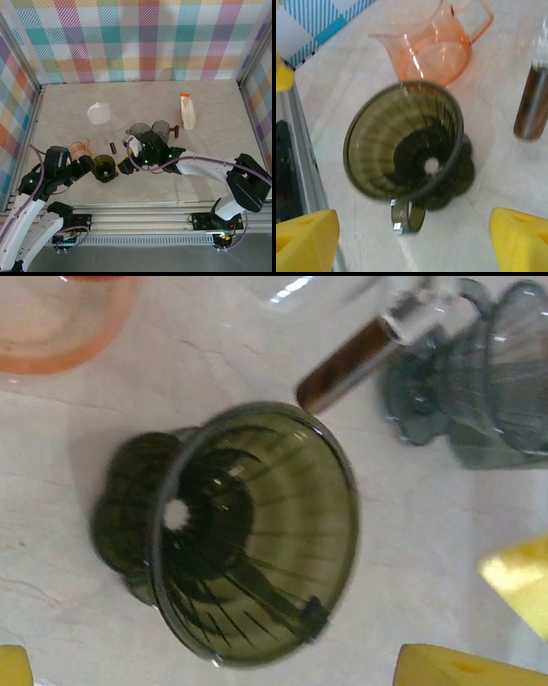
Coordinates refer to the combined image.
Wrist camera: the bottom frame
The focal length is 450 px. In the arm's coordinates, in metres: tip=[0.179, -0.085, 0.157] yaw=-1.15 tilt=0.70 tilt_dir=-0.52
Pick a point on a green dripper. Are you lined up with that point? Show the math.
Green dripper: at (238, 532)
Where the gripper would land if lowered straight down: (38, 559)
Error right in the picture ≈ 0.095 m
Error up in the picture ≈ 0.009 m
Picture right, in the arm's axes = (cos(yaw), sin(yaw)) = (cos(-1.15), sin(-1.15)) = (0.408, -0.913)
Picture up, in the arm's axes = (-sin(yaw), cos(yaw)) = (0.913, 0.408)
Move = error right × picture right + error up × picture up = 0.095 × (0.408, -0.913) + 0.009 × (0.913, 0.408) = (0.047, -0.083) m
New position = tip + move = (0.179, -0.085) + (0.047, -0.083) = (0.226, -0.168) m
Distance to move = √(0.047² + (-0.083)²) = 0.095 m
Lined up (within 0.02 m)? 0.095 ≥ 0.02, so no
